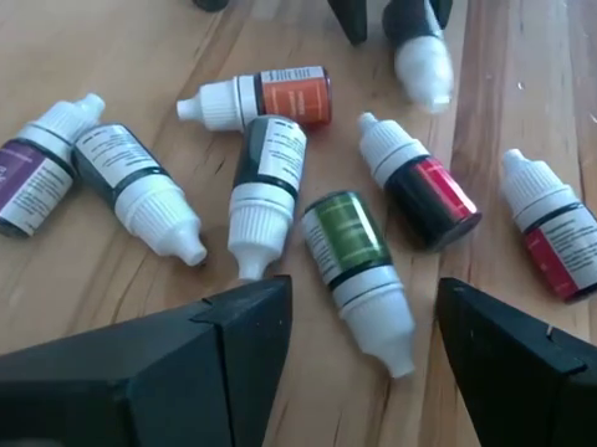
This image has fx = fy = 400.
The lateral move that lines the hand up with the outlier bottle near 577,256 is 54 millimeters right.
